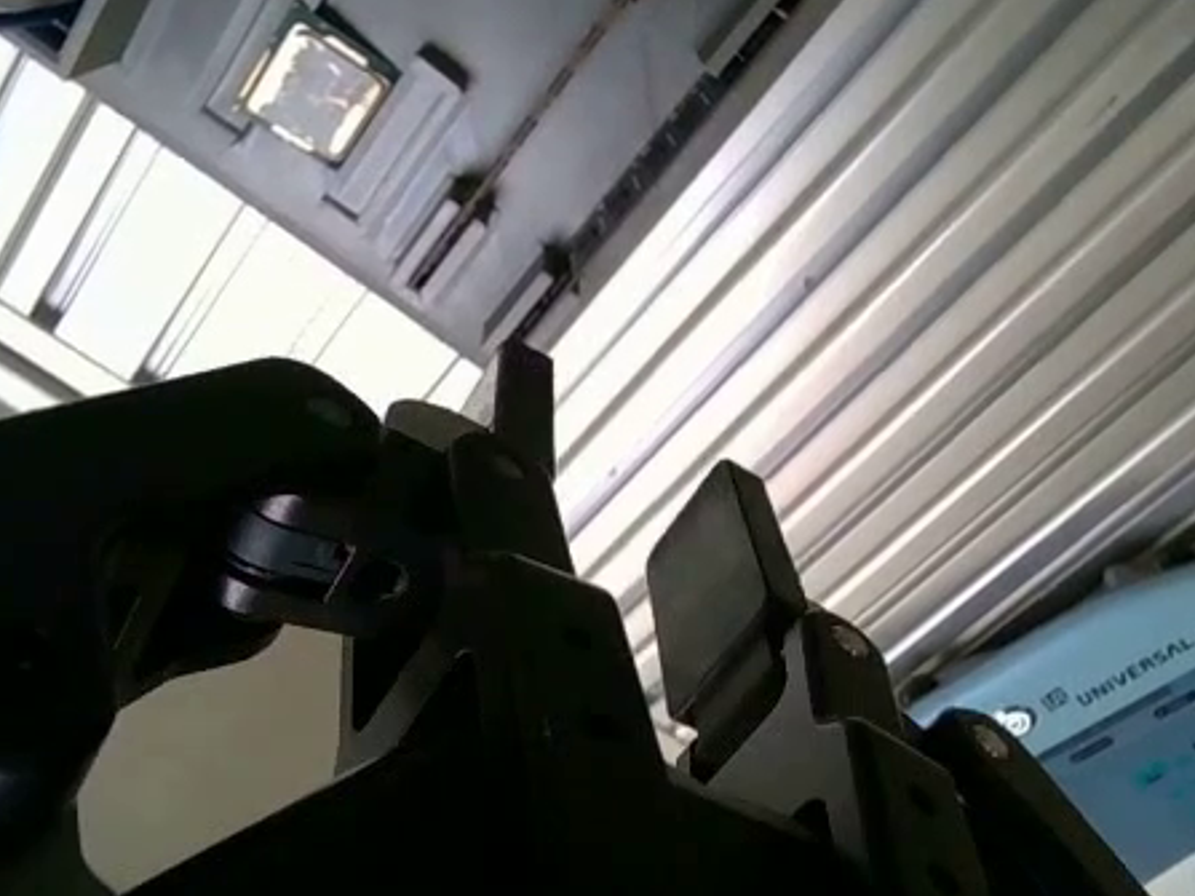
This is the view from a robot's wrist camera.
the processor chip near (316, 86) width, estimated:
33 millimetres.
the processor chip near (316, 86) range from camera:
312 millimetres.
